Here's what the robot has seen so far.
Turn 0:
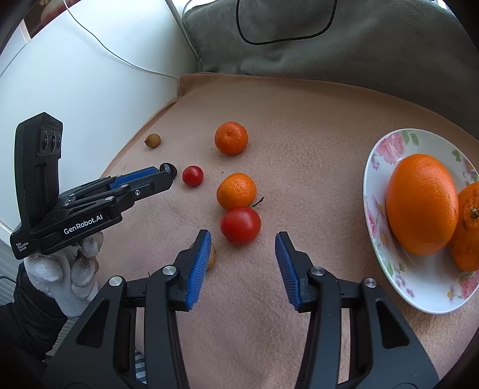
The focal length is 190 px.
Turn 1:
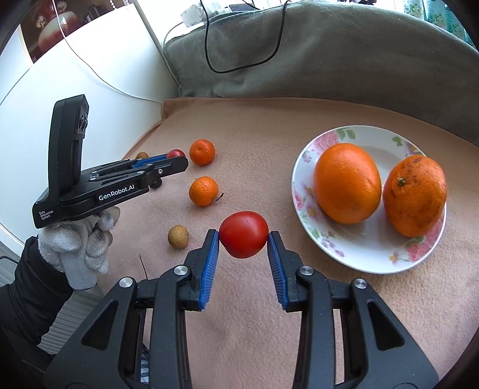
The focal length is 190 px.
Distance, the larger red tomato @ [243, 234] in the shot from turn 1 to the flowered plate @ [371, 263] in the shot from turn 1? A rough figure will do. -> 11 centimetres.
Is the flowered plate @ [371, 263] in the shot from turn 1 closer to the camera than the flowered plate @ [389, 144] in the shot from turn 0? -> Yes.
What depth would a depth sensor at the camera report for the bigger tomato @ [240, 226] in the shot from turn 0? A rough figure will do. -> 14 centimetres.
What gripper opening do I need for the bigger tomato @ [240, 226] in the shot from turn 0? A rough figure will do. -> 3 centimetres.
